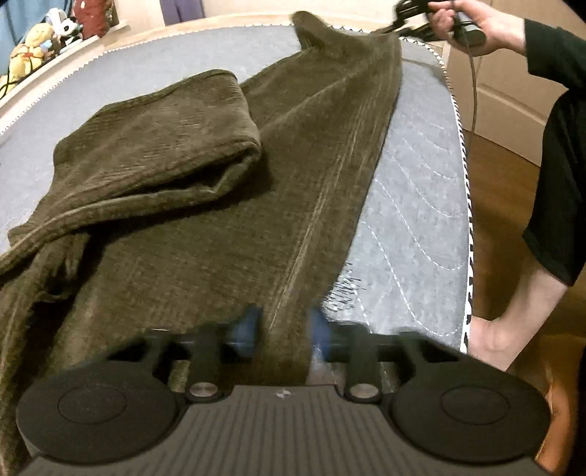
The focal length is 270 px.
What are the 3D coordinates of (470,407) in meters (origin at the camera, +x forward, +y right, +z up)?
(0.045, 0.044, -0.039)

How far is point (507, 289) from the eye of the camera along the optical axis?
0.624 m

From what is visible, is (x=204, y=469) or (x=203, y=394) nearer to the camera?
(x=204, y=469)

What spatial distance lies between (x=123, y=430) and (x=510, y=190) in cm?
126.8

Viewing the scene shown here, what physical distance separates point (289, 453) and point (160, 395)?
3.4cm

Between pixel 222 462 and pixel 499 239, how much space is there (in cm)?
100.5

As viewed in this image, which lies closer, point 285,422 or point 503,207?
point 285,422

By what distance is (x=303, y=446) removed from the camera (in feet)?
0.142

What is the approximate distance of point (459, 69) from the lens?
77.7 cm

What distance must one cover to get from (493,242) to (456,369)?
0.917 meters

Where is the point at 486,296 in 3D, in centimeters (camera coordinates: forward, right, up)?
(62.6, 58.4, -15.1)

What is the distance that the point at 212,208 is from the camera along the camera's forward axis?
0.191m

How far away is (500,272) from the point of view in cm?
65.7

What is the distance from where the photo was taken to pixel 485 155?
3.086ft

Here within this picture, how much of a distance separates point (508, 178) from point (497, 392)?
4.147ft

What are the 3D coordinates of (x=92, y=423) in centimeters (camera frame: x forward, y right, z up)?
(3.9, -4.3, -4.0)

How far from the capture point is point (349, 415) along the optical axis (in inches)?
2.05

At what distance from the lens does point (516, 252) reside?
684 mm

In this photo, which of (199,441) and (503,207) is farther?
(503,207)

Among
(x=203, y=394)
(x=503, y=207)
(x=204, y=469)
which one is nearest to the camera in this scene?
(x=204, y=469)

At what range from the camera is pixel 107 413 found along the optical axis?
43mm

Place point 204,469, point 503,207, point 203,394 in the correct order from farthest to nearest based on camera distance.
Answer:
point 503,207, point 203,394, point 204,469

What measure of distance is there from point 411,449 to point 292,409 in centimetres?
2.9
